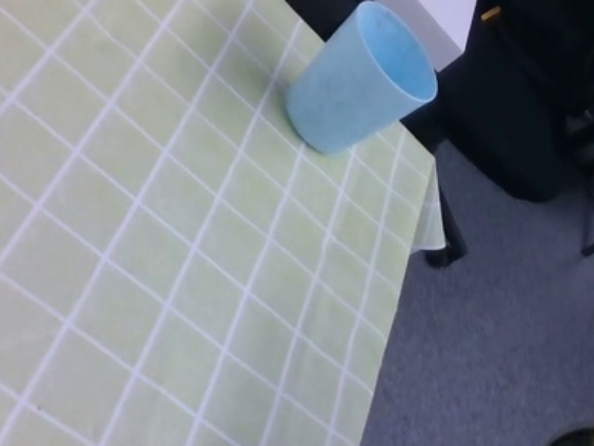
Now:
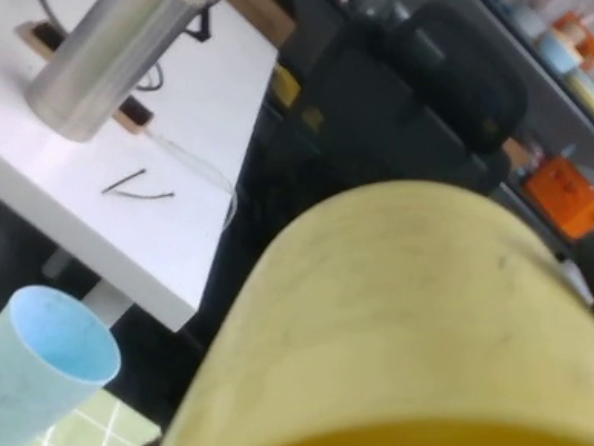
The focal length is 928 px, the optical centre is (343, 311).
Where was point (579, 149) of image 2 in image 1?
out of view
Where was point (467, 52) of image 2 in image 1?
out of view
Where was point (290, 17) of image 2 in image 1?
out of view
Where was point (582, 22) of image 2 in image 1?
out of view
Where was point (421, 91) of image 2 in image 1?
out of view
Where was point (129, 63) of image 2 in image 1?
out of view
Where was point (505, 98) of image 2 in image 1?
out of view
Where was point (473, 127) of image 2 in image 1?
out of view
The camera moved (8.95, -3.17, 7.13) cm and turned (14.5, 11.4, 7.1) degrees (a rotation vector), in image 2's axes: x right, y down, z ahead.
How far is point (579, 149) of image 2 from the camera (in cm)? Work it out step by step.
In image 1: out of view, so can't triangulate
Depth ≈ 306.9 cm
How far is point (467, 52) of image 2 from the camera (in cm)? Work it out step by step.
In image 1: out of view, so can't triangulate
Depth ≈ 208.7 cm
